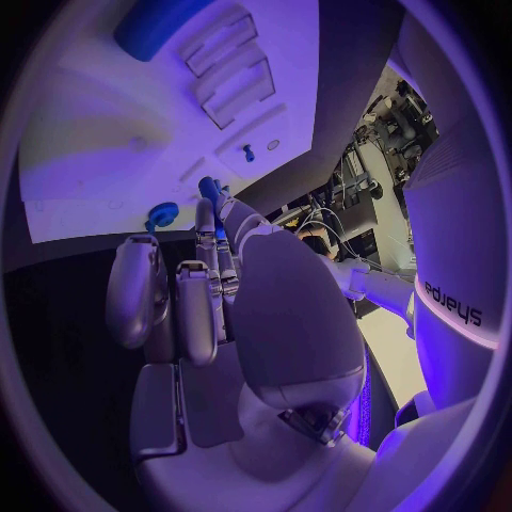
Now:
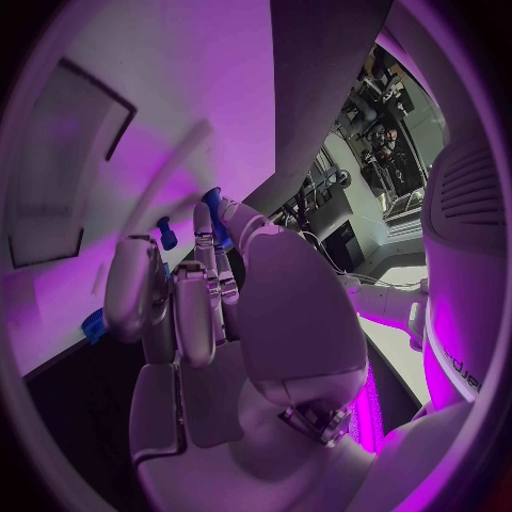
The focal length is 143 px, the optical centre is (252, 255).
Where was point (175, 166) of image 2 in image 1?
[266, 119]
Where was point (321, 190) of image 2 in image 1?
[350, 193]
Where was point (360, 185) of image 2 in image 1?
[390, 200]
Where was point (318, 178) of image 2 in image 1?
[349, 180]
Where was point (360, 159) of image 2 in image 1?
[394, 175]
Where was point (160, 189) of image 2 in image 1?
[256, 127]
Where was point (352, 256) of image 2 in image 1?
hidden
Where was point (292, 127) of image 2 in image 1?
[325, 120]
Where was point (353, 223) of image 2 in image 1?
[377, 234]
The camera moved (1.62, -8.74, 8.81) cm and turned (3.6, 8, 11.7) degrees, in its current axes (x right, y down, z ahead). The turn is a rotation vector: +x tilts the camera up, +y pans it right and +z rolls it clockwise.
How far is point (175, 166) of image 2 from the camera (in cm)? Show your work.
In image 1: (266, 119)
Lens distortion: too large to triangulate
Depth by eye ≈ 7.6 cm
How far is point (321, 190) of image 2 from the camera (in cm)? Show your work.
In image 1: (350, 193)
Lens distortion: too large to triangulate
Depth by eye ≈ 134.6 cm
